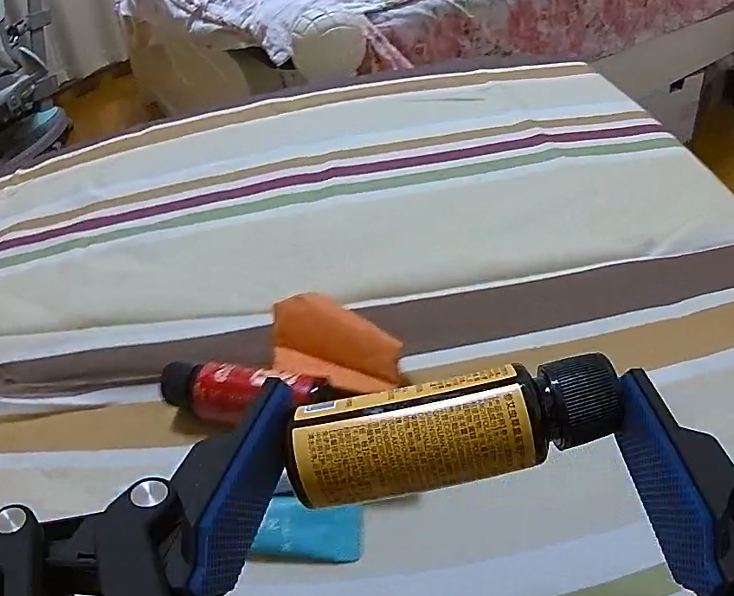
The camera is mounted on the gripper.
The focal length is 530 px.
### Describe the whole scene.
A two-fingered gripper holds a black-capped bottle sideways over a cream cloth with brown, tan, purple and green stripes. A red-labelled bottle, a folded orange piece and a teal item lie on the cloth below. Behind it are pink-patterned and white fabrics, with a wooden-looking floor showing at the sides.

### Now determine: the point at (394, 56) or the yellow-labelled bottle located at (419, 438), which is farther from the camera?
the point at (394, 56)

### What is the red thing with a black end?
It is a small bottle with a red label and a black cap, lying on its side.

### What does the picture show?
A gripper with blue pads holds a small dark bottle with a yellow label above a striped cloth.

